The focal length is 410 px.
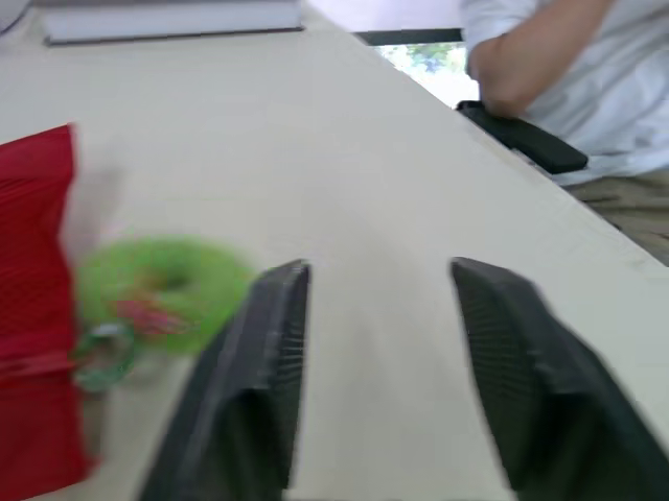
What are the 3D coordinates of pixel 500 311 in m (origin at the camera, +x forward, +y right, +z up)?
(0.073, 0.029, -0.012)

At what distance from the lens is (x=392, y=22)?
0.843 m

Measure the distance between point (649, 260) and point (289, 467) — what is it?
0.230m

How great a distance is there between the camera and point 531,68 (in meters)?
0.558

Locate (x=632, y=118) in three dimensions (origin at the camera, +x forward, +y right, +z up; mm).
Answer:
(630, 462, 201)

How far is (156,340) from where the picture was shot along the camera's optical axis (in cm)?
14.6

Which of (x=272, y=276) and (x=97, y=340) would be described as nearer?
(x=272, y=276)

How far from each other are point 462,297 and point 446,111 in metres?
0.287

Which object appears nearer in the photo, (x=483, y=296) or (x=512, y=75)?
(x=483, y=296)

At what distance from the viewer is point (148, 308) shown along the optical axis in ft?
0.493

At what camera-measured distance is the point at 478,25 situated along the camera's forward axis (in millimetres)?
614

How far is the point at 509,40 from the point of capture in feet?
1.861

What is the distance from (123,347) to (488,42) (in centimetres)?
63.6

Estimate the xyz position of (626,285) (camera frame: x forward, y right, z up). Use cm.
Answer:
(19.8, 14.3, -1.9)

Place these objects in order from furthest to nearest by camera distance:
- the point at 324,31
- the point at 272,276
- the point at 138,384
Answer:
the point at 324,31 > the point at 138,384 > the point at 272,276

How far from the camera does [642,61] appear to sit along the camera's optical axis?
2.039ft

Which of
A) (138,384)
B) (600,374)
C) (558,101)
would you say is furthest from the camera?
(558,101)

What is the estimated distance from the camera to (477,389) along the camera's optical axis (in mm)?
85

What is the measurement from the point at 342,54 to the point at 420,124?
0.556ft

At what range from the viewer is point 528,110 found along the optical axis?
64.1 centimetres

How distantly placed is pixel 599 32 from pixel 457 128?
0.451 meters
